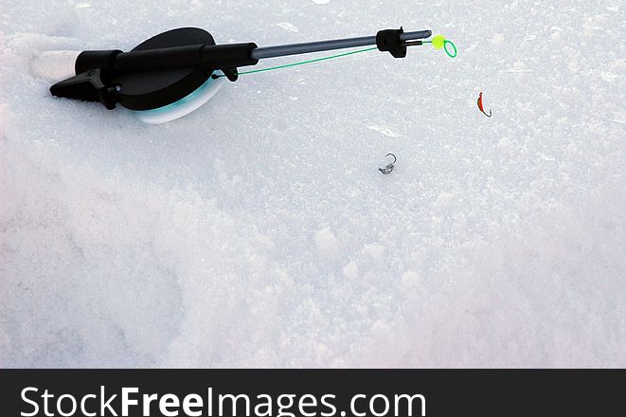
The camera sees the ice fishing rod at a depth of 43.7 inches.
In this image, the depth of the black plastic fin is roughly 44.2 inches.
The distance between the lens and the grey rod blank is 41.9 inches.
